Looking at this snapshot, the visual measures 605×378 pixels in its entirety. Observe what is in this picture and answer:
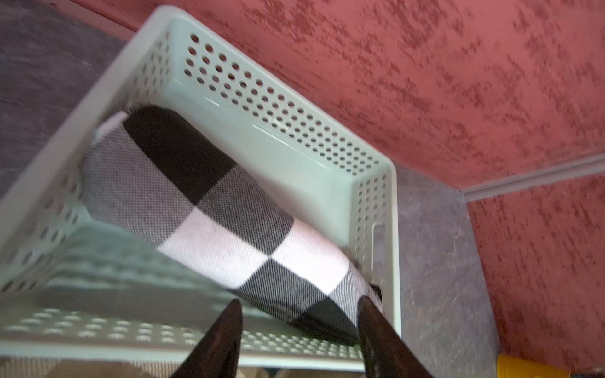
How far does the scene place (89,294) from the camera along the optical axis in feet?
0.574

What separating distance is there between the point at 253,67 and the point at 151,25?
9.9cm

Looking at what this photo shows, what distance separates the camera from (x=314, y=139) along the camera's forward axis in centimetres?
32.4

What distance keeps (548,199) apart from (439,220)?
324 millimetres

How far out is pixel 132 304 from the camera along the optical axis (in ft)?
0.617

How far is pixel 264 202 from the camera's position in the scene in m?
0.208

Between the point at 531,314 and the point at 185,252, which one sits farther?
the point at 531,314

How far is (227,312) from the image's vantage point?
3.25 inches

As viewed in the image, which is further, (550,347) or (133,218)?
(550,347)

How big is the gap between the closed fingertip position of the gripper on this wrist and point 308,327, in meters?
0.172

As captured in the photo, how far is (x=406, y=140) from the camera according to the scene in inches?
18.29

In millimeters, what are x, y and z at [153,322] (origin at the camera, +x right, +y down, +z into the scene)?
(-134, 115, 192)

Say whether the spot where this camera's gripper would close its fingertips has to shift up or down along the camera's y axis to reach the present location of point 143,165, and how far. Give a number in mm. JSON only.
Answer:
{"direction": "up", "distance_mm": 66}

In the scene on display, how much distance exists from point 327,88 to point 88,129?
29.6cm

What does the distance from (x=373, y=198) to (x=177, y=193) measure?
10.80 inches

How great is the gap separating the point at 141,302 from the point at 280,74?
30.8 cm

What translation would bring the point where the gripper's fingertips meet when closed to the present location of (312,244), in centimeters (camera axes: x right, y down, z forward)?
(1.2, 0.6, 12.6)

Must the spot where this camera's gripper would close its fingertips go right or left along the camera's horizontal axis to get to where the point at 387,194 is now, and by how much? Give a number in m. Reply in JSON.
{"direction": "right", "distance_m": 0.131}

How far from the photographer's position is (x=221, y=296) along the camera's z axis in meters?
0.231

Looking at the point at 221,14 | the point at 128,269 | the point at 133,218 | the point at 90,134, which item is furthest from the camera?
the point at 221,14

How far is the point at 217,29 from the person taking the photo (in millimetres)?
263

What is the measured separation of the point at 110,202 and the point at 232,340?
14.8cm

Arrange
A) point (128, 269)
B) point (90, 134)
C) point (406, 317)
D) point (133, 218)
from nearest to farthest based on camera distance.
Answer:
point (90, 134) < point (133, 218) < point (128, 269) < point (406, 317)

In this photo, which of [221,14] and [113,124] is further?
[221,14]

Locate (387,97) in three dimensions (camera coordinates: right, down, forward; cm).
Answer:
(14.4, -14.0, 35.2)

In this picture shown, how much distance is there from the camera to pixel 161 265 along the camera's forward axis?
8.19 inches

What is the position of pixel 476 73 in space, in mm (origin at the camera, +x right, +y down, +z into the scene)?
(255, -154, 306)
